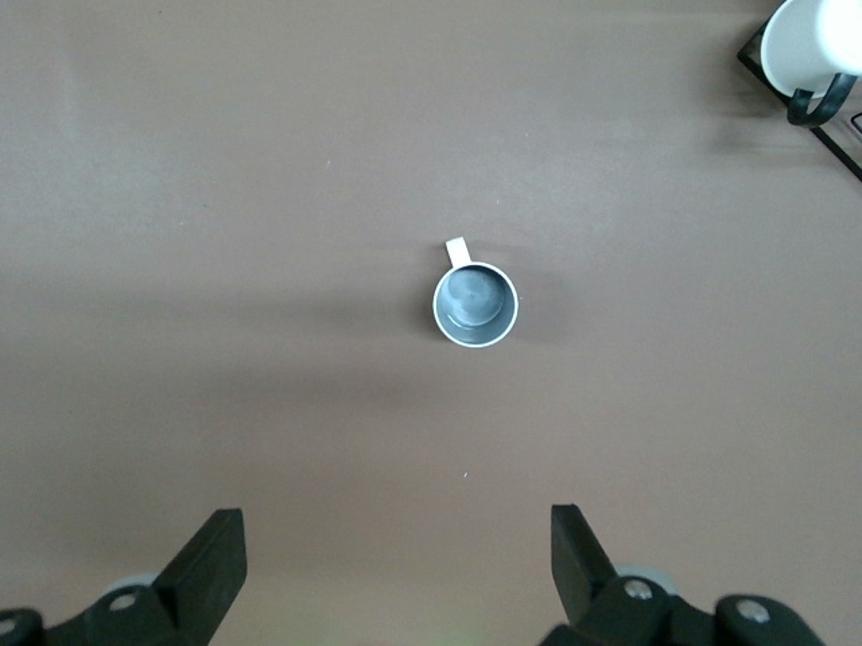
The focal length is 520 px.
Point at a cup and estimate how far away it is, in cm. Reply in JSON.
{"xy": [474, 296], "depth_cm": 59.0}
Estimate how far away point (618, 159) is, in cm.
56.5
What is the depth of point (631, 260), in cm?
58.2
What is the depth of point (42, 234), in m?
0.61
